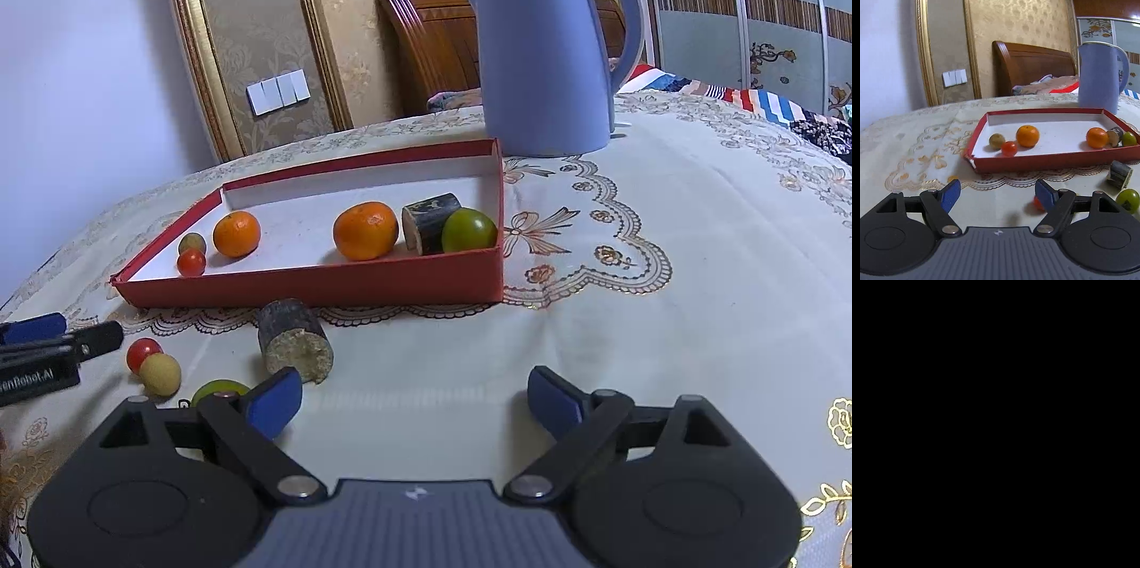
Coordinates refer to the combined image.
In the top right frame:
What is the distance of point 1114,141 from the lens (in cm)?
24.9

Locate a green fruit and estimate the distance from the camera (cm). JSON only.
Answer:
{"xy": [1128, 199], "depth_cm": 12.4}

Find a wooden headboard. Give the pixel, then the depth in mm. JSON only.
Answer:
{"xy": [1032, 65], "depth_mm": 1426}

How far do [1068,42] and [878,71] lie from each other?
2.727m

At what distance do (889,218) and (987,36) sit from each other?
1.334 metres

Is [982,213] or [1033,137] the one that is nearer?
[982,213]

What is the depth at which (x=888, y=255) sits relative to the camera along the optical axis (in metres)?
0.036

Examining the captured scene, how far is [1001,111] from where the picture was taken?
1.246ft

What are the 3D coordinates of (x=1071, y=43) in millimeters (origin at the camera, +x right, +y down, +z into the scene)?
(1262, -1718, 2281)

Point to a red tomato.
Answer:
[1037,203]

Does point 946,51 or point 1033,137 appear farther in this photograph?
point 946,51

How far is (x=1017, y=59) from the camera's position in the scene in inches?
50.01

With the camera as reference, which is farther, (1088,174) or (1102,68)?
(1102,68)

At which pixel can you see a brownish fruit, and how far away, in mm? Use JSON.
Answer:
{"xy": [997, 141], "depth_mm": 280}

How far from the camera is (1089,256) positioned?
1.54 inches

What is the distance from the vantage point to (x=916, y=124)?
482mm

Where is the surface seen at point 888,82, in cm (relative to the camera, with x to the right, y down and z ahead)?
(-62.6, -33.0, 71.4)

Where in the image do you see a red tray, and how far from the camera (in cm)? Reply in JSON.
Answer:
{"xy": [1059, 160], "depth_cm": 21.5}

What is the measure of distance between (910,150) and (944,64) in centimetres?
74.1

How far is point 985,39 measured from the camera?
1.074m

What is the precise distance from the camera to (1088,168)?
0.220 meters

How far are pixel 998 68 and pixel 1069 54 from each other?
1705 mm
